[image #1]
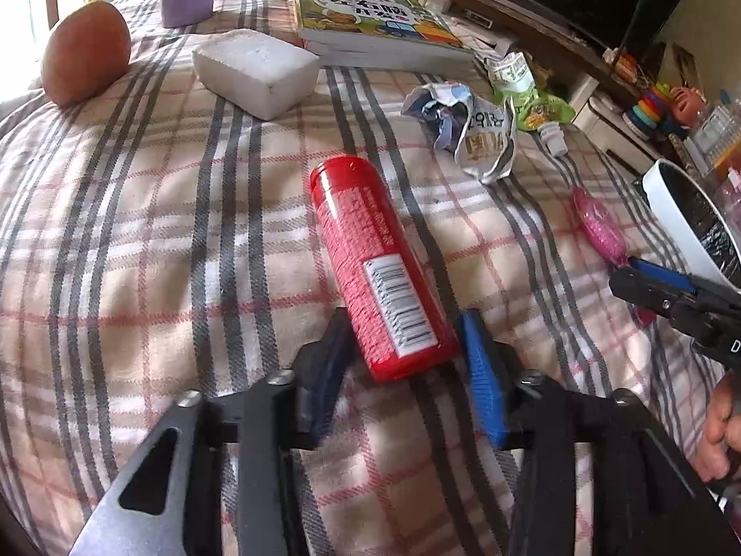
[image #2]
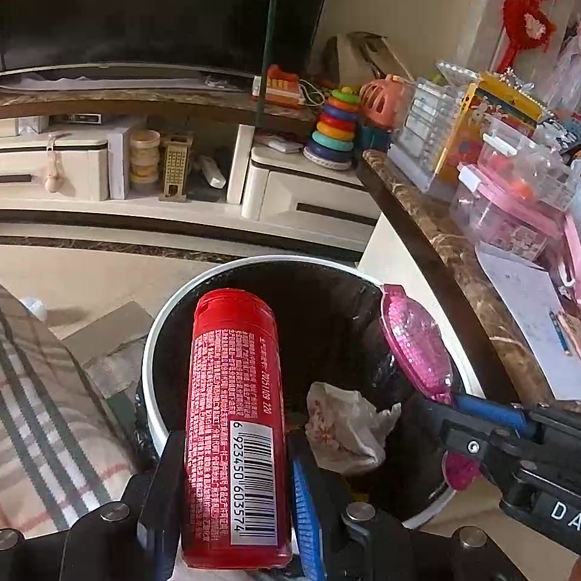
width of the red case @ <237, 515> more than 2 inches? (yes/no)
No
